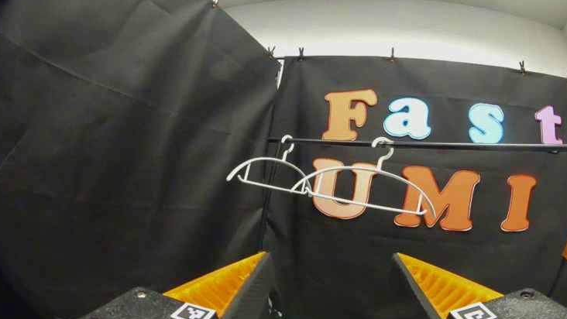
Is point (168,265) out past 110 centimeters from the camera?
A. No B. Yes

A

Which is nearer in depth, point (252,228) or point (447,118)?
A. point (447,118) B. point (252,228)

A

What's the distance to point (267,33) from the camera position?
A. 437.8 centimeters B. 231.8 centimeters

B

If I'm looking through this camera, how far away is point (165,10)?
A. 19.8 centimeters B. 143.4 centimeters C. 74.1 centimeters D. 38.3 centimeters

C

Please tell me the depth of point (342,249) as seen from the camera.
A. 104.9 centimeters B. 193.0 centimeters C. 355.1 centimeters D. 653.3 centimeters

A

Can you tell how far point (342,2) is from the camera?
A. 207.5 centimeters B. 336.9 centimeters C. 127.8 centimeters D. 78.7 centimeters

A

